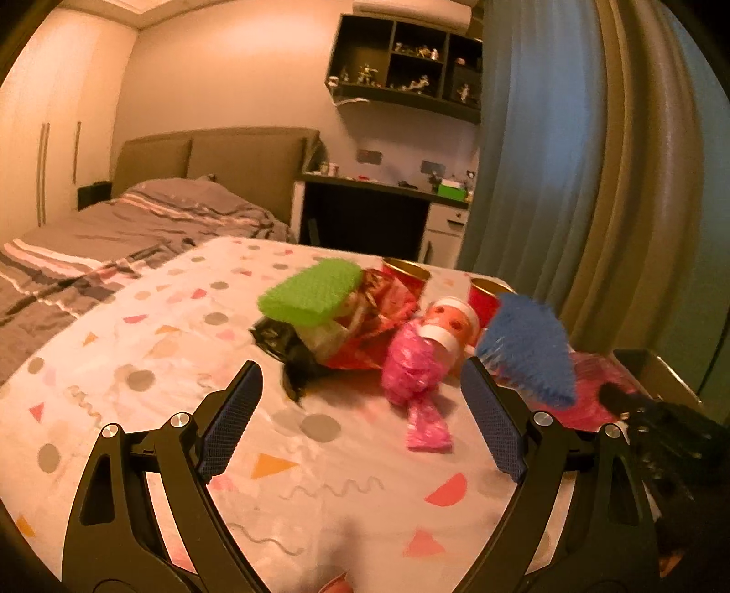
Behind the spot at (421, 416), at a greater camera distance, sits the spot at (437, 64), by 41.9 inches.
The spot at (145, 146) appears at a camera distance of 58.4 inches.
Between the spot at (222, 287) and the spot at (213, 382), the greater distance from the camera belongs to the spot at (222, 287).
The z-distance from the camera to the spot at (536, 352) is 6.1 inches.
